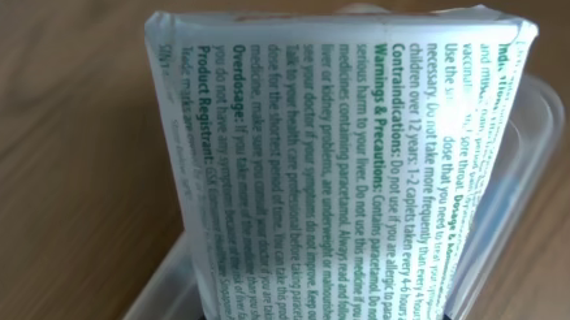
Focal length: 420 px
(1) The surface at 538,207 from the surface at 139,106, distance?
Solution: 31.0 centimeters
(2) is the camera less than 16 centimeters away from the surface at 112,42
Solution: No
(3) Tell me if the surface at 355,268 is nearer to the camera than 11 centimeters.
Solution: Yes
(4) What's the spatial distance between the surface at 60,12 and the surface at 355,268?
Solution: 42.5 centimeters
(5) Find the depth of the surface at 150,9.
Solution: 38.5 centimeters
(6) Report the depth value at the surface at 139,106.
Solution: 35.4 centimeters
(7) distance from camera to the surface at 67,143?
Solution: 35.4 centimeters
